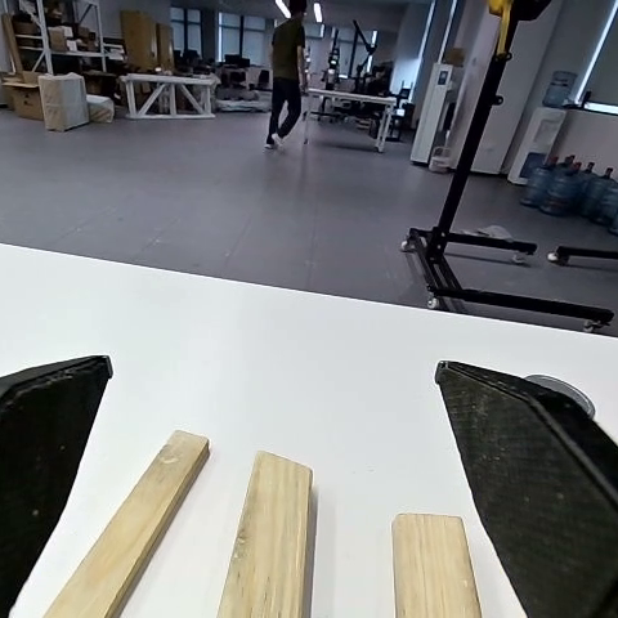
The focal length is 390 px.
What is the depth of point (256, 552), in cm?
19.0
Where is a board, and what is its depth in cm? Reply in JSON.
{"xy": [95, 592], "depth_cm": 17.7}
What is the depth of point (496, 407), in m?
0.072
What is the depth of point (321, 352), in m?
0.373
